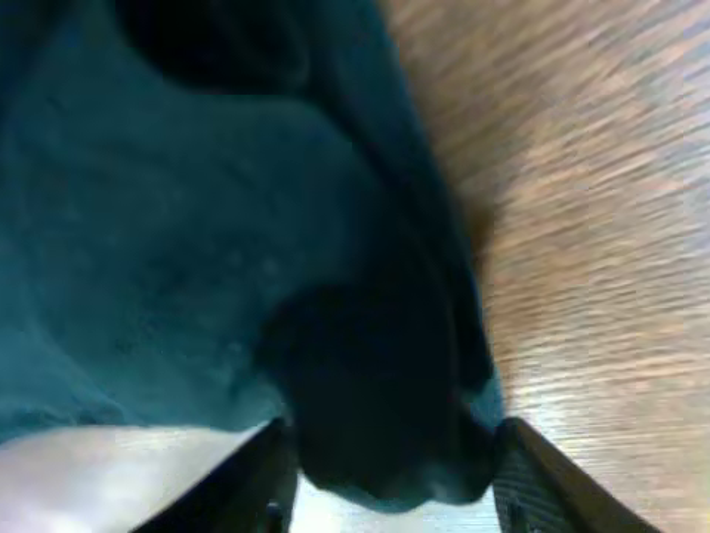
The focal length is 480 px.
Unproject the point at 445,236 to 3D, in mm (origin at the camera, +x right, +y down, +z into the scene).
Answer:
(16, -5, 83)

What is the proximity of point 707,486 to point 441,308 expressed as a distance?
0.249ft

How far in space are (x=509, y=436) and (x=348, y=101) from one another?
2.49 inches

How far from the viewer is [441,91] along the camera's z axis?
7.0 centimetres

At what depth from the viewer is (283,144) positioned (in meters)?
0.080

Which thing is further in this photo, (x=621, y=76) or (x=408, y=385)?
(x=408, y=385)

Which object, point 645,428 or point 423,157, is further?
point 645,428

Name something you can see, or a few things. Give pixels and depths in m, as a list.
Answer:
- shirt [148, 222]: 0.101 m

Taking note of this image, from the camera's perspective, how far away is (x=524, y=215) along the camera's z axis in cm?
7.7

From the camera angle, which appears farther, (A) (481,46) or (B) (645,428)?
(B) (645,428)

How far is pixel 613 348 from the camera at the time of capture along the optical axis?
0.087 meters

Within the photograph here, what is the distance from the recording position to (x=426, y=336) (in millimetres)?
93

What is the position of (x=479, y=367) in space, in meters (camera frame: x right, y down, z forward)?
(0.026, 0.021, 0.098)

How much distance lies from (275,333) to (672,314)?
78mm

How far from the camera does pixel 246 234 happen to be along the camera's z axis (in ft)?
0.309

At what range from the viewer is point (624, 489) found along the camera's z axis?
112mm

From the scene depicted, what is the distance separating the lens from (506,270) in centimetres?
8.5
